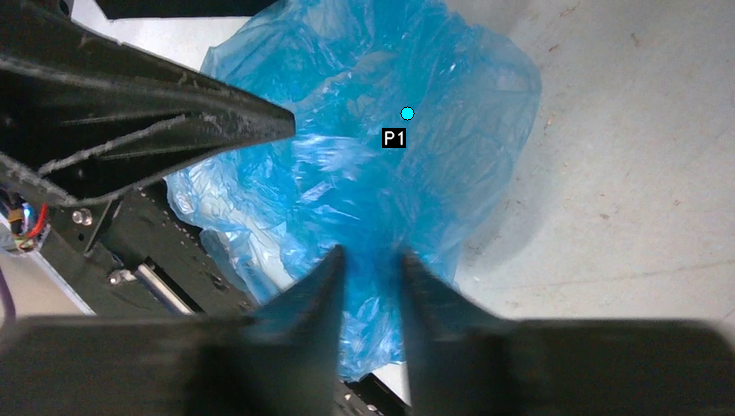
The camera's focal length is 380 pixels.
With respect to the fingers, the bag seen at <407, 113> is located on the right.
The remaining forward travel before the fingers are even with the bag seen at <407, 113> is 45 mm.
